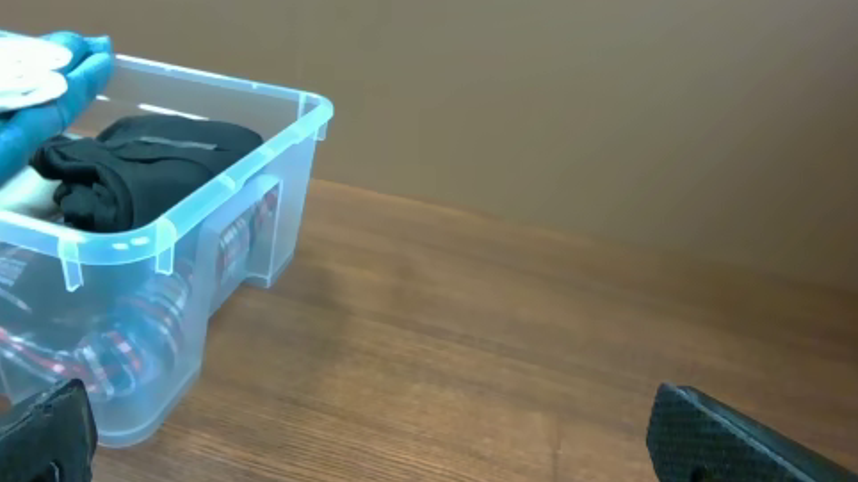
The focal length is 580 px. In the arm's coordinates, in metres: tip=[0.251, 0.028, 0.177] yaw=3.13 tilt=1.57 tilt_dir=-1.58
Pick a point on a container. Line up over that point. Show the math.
Container: at (100, 319)
Spot straight below the gripper: below the picture
Gap right in the picture ~ -0.119 m
Gap up in the picture ~ 0.146 m
Picture right, in the arm's axes = (cos(yaw), sin(yaw)) = (cos(3.13), sin(3.13)) = (-1.000, 0.012)
Picture up, in the arm's axes = (-sin(yaw), cos(yaw)) = (-0.012, -1.000)
Move = gap right * picture right + gap up * picture up = -0.119 * (-1.000, 0.012) + 0.146 * (-0.012, -1.000) = (0.117, -0.147) m
Target = tip + move = (0.251, 0.028) + (0.117, -0.147) = (0.368, -0.119) m
Distance to move = sqrt(0.117**2 + (-0.147)**2) = 0.188 m
Lined up before the move (within 0.02 m)? 0.188 >= 0.02, so no
